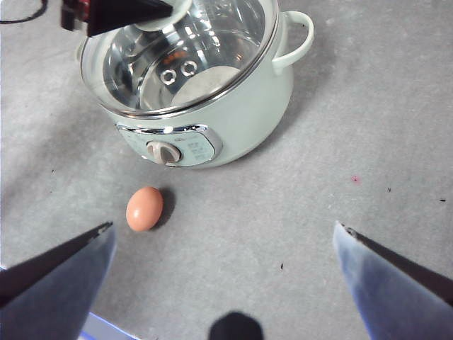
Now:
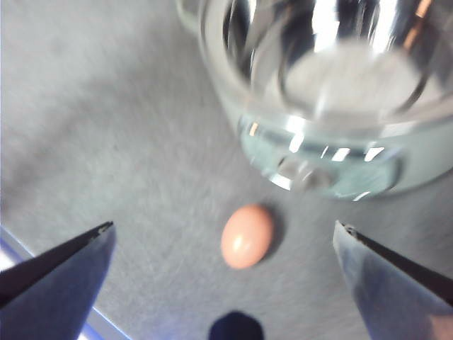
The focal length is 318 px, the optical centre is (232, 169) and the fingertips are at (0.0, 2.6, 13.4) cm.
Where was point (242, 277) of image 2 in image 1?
[147, 239]
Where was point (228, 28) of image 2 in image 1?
[110, 78]
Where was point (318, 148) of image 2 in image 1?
[159, 130]
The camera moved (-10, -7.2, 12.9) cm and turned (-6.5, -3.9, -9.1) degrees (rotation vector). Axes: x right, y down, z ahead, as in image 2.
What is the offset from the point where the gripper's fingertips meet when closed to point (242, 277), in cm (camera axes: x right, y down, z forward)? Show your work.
Same point in image 1: (147, 239)
Lens distortion: small
Corrected for the turn = (147, 239) rotated by (6.5, 3.9, 9.1) degrees = (164, 189)
Parallax in y = 189 - 277 = -88 px
Pixels from centre = 189 - 169 = 20 px
Depth = (focal length * move down - pixels from centre * move ahead) / parallax = (318 * (-7.2) - 20 * 12.9) / (-88) = (-2289.6 - 258) / (-88) = -2547.6 / (-88) = 28.9 cm
Right of the camera = (x - centre x) * depth / focal length = (242 - 232) * 28.9 / 318 = 0.9 cm
Down from the camera = (y - centre y) * depth / focal length = (277 - 169) * 28.9 / 318 = 9.8 cm
From the fingertips = (right, down, depth) - fingertips = (0.9, 9.8, 28.9) - (0.0, 2.6, 13.4) = (0.9, 7.2, 15.5) cm
If I closed now, would that point be between the fingertips? no
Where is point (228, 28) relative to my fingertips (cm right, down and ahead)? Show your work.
Same point in image 1: (110, 78)
Lens distortion: small
Corrected for the turn = (110, 78) rotated by (6.5, 3.9, 9.1) degrees = (148, 23)
Parallax in x = 148 - 228 = -80 px
Pixels from centre = 148 - 232 = -84 px
Depth = (focal length * move right - pixels from centre * move ahead) / parallax = (318 * (-10) - (-84) * 12.9) / (-80) = (-3180 - (-1083.6)) / (-80) = -2096.4 / (-80) = 26.2 cm
Right of the camera = (x - centre x) * depth / focal length = (228 - 232) * 26.2 / 318 = -0.3 cm
Down from the camera = (y - centre y) * depth / focal length = (28 - 169) * 26.2 / 318 = -11.6 cm
From the fingertips = (right, down, depth) - fingertips = (-0.3, -11.6, 26.2) - (0.0, 2.6, 13.4) = (-0.3, -14.2, 12.8) cm
If I closed now, would that point be between the fingertips? no
